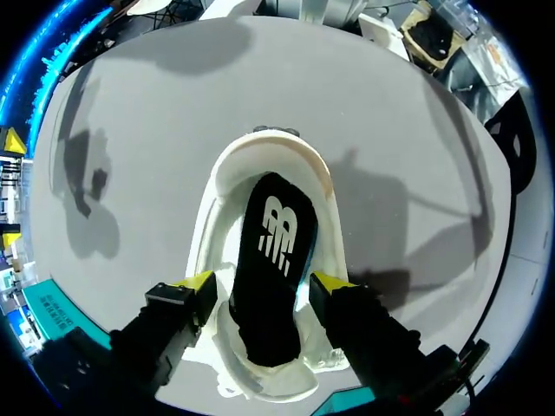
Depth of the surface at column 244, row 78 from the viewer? about 17.5 cm
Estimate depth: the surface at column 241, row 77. about 17.5 cm
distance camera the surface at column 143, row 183 about 17.9 cm
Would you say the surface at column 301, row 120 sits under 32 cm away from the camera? yes
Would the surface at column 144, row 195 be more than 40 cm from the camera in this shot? no
